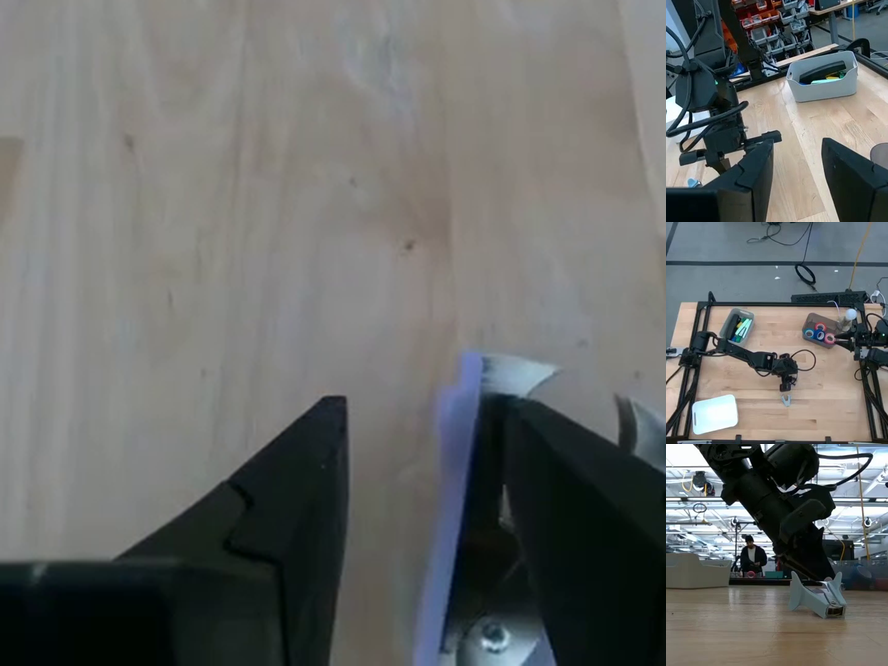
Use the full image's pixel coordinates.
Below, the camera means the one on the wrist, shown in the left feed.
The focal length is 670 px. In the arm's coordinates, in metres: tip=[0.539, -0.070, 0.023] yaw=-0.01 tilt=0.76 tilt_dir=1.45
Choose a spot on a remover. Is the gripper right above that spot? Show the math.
Remover: at (462, 464)
Going straight down, the gripper lands at: (404, 440)
Gap right in the picture ≈ 0.010 m
Gap up in the picture ≈ -0.005 m
Picture right, in the arm's axes = (cos(yaw), sin(yaw)) = (cos(-0.01), sin(-0.01)) = (1.000, -0.010)
Picture up, in the arm's axes = (-sin(yaw), cos(yaw)) = (0.010, 1.000)
Move = gap right · picture right + gap up · picture up = 0.010 · (1.000, -0.010) + (-0.005) · (0.010, 1.000) = (0.010, -0.005) m
New position = tip + move = (0.539, -0.070) + (0.010, -0.005) = (0.549, -0.075) m
Length of the move = √(0.010² + (-0.005)²) = 0.011 m
Lined up (within 0.02 m)? 0.011 < 0.02, so yes
